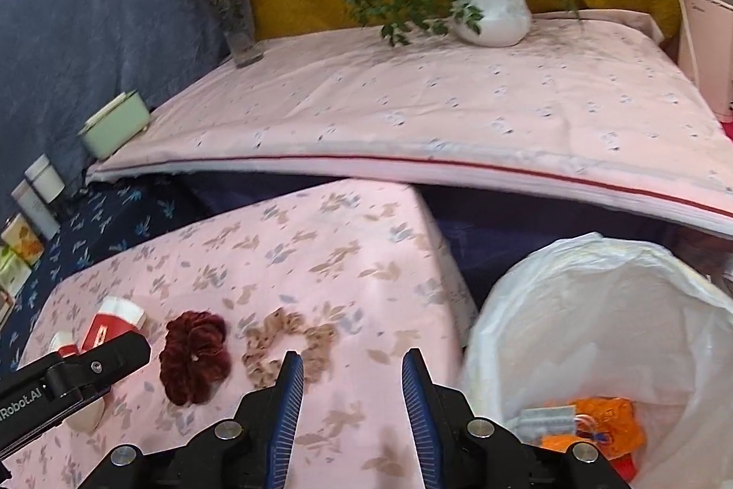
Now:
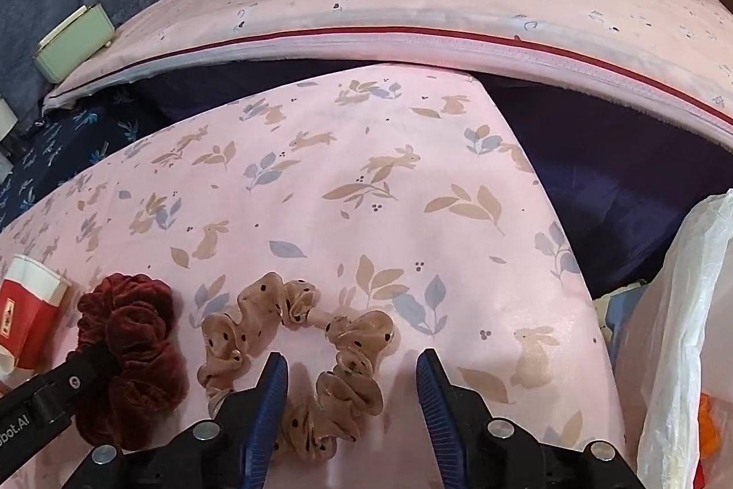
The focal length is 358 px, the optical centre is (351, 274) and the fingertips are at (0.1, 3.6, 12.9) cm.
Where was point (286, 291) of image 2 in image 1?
[287, 316]
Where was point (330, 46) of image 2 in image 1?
[317, 167]
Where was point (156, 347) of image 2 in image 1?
[217, 346]
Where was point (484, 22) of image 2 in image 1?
[410, 149]
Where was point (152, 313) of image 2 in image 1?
[215, 330]
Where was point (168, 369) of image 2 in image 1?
[224, 358]
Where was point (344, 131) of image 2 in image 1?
[323, 230]
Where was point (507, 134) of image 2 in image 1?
[418, 226]
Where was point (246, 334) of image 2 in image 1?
[267, 337]
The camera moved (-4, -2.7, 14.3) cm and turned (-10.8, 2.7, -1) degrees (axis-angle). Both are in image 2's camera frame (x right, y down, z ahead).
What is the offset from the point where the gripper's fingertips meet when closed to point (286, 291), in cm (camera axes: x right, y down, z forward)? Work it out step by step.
Match in image 1: (287, 316)
Lens distortion: small
Without the rotation = (287, 316) rotated by (10.8, -2.7, 1) degrees = (270, 247)
Shift in y = 247 − 291 = -44 px
Pixels from centre = 247 − 274 = -27 px
Depth = (focal length × move down − pixels from centre × move ahead) / shift = (358 × (-2.7) − (-27) × 14.3) / (-44) = (-966.6 − (-386.1)) / (-44) = -580.5 / (-44) = 13.2 cm
Right of the camera = (x − centre x) × depth / focal length = (286 − 351) × 13.2 / 358 = -2.4 cm
Down from the camera = (y − centre y) × depth / focal length = (291 − 274) × 13.2 / 358 = 0.6 cm
From the fingertips = (right, down, depth) − fingertips = (-2.4, 0.6, 13.2) − (0.1, 3.6, 12.9) = (-2.5, -3.0, 0.3) cm
Would the fingertips close on that exact spot? no
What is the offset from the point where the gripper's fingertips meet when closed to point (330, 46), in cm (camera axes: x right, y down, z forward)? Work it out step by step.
Match in image 1: (317, 167)
Lens distortion: too large to triangulate
Estimated depth ≈ 23.9 cm
Right of the camera ≈ -1.6 cm
Down from the camera ≈ -17.9 cm
From the fingertips = (right, down, depth) − fingertips = (-1.6, -17.9, 23.9) − (0.1, 3.6, 12.9) = (-1.7, -21.5, 11.0) cm
Would the fingertips close on that exact spot? no
